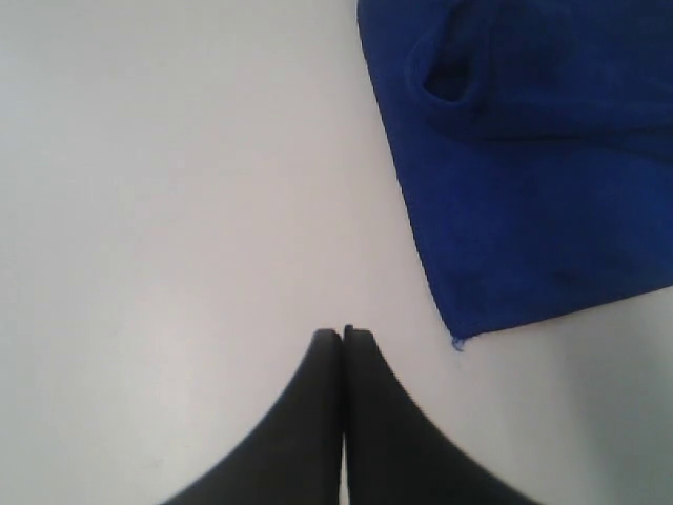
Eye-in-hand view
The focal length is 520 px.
Is the distance from the camera to the surface at (x=23, y=36) smaller than the distance from the camera to the surface at (x=650, y=237)?

No.

what depth is the towel at (x=547, y=159) at
Use a full sentence.

Measured from the camera, the towel at (x=547, y=159) is 0.352 m away.

Given the surface at (x=437, y=354) and the surface at (x=187, y=57), return the one farther from the camera. Use a full sentence.

Of the surface at (x=437, y=354) and the surface at (x=187, y=57), the more distant from the viewpoint is the surface at (x=187, y=57).

Depth reading at the surface at (x=352, y=352)? Use a full sentence.

Along the camera's viewing axis, the surface at (x=352, y=352) is 0.102 m out.

Ranking the surface at (x=125, y=195) and the surface at (x=303, y=468) by distance from the camera, which comes out farther? Use a full sentence.

Checking the surface at (x=125, y=195) against the surface at (x=303, y=468), the farther from the camera turns out to be the surface at (x=125, y=195).

